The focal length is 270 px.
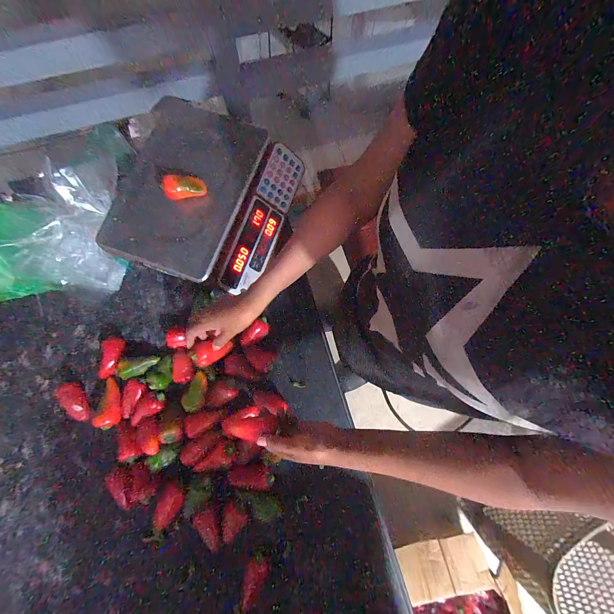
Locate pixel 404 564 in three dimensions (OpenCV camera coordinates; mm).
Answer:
(317, 834, 891)

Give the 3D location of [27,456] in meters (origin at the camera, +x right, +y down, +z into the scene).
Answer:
(-0.541, 0.290, 0.533)

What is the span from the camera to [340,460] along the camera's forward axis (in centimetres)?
37.4

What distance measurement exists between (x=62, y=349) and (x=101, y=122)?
19.48 inches

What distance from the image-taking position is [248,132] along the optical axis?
0.559 meters

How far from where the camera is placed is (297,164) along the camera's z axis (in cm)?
61.7

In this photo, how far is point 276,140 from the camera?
579mm

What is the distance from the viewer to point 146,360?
1.798ft

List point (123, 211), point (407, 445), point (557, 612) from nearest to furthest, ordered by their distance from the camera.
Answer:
point (407, 445) → point (123, 211) → point (557, 612)

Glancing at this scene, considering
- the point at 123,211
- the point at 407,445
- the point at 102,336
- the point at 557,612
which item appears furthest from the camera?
the point at 557,612

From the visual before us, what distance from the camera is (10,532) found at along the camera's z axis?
0.494 meters

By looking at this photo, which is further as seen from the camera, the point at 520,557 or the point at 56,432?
the point at 520,557

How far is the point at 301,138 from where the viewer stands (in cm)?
59.2

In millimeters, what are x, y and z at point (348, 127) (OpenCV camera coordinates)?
(89, -387, 592)

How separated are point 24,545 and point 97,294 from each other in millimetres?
470

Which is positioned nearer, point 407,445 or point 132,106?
point 407,445

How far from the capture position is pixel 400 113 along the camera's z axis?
586mm

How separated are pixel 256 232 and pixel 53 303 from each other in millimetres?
457

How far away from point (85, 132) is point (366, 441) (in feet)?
2.593

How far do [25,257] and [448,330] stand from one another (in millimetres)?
780

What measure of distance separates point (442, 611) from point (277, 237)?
1298mm

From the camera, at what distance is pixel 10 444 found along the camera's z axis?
20.93 inches

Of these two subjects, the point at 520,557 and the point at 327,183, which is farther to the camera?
the point at 520,557
